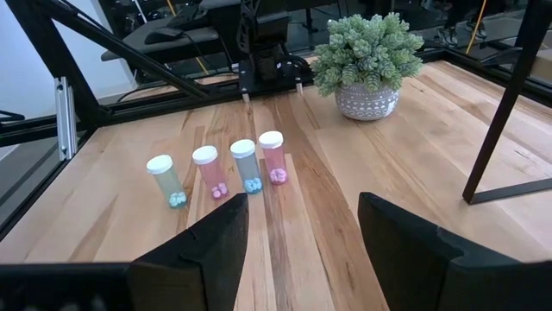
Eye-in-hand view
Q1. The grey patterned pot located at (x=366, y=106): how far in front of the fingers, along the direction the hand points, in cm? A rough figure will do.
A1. 30 cm

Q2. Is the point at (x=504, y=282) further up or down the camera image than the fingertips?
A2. down

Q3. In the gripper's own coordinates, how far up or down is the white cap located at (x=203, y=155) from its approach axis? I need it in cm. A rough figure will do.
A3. down: 5 cm

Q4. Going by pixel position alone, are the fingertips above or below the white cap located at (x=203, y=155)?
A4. below

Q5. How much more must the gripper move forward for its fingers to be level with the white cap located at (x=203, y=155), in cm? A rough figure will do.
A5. 19 cm

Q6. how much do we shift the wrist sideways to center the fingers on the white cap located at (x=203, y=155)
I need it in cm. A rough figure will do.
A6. left: 9 cm

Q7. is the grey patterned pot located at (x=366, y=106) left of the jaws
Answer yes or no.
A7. no

